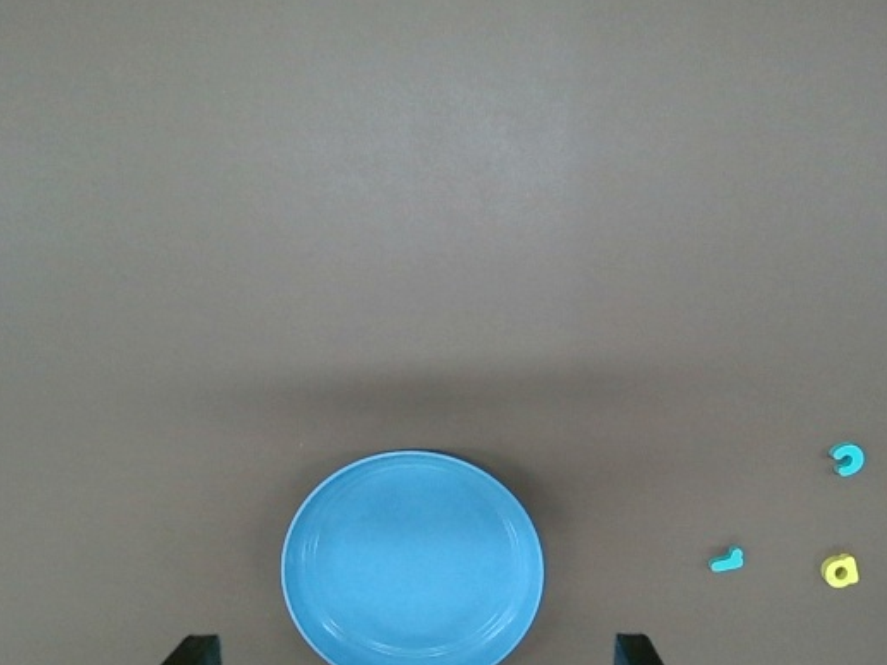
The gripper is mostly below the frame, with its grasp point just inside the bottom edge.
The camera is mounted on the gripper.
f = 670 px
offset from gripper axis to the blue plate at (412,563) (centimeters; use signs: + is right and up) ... -3, -10
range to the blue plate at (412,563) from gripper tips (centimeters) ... 36
